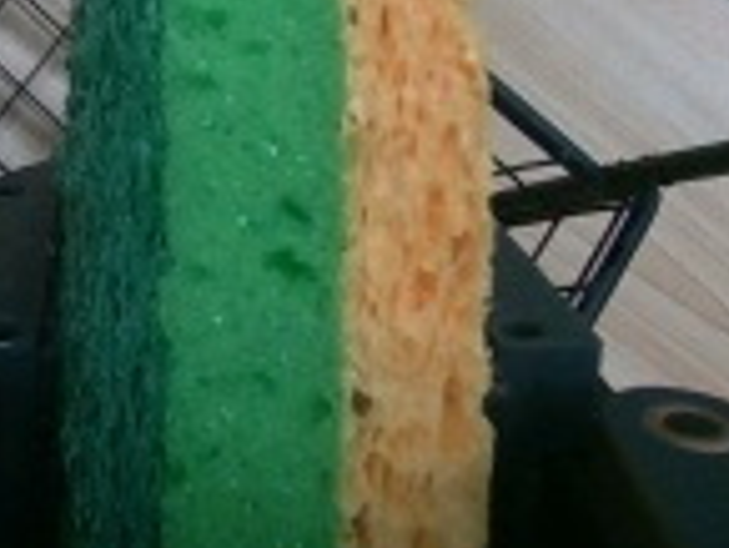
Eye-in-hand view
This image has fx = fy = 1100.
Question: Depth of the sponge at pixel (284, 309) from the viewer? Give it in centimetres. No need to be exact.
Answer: 7 centimetres.

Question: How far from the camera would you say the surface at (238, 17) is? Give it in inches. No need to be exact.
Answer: 3 inches.

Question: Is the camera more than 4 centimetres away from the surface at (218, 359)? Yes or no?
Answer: Yes.

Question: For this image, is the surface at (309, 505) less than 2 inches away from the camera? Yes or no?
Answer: No.

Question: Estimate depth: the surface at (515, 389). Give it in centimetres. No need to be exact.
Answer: 8 centimetres.

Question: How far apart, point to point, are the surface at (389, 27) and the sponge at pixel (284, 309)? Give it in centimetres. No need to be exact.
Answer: 2 centimetres.

